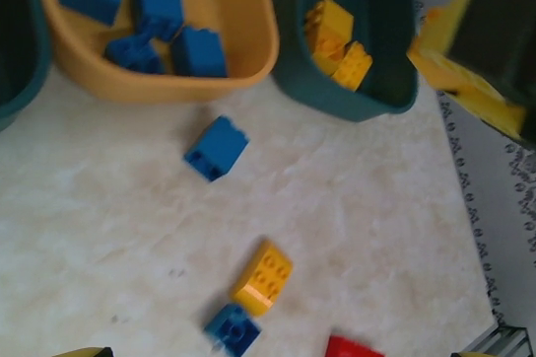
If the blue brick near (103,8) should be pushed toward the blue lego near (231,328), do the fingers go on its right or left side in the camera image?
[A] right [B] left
B
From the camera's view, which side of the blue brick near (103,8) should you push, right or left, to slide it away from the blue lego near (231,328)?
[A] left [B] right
B
